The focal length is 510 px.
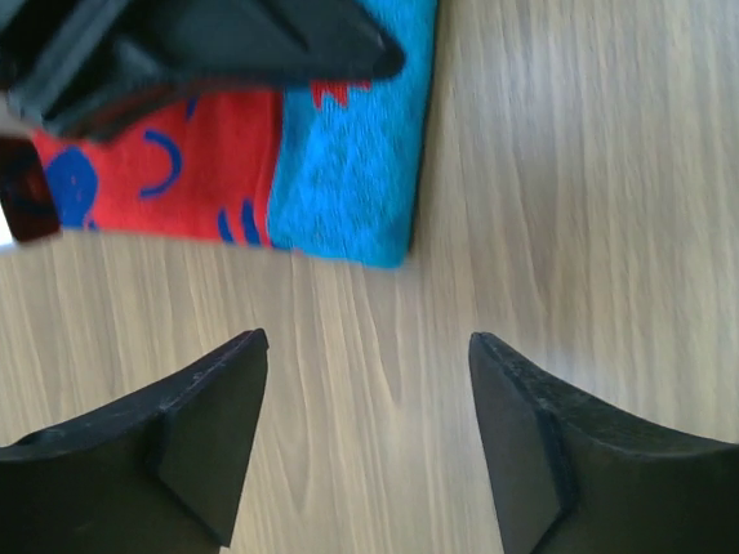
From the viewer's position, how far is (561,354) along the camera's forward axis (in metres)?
0.198

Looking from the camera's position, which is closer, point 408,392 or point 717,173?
point 717,173

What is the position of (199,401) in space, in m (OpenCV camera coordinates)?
(-0.033, 0.024, 0.099)

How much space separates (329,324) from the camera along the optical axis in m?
0.250

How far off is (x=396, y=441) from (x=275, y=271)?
10.4 centimetres

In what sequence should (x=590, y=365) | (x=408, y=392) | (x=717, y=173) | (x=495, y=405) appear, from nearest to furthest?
(x=495, y=405) < (x=717, y=173) < (x=590, y=365) < (x=408, y=392)

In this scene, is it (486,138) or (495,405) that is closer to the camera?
(495,405)

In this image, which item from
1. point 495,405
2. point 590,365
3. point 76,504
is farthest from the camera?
point 590,365

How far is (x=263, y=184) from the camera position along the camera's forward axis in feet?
0.804

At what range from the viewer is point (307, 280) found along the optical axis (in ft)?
0.827

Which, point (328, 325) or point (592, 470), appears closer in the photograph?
point (592, 470)

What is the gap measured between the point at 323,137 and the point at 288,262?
0.075 m

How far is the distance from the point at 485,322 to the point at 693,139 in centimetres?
10.0

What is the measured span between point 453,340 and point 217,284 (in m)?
0.138

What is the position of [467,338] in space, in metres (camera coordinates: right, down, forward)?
(0.042, 0.026, 0.216)

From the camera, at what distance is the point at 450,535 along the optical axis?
0.233 m

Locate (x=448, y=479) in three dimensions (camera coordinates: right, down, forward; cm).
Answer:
(3.6, 9.4, 23.0)

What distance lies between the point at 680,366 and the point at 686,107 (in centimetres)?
9.1

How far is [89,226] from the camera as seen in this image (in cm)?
31.8

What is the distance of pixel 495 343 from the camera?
12.8 centimetres

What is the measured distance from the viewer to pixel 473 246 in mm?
209

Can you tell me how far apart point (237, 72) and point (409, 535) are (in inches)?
8.61

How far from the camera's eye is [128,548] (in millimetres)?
73
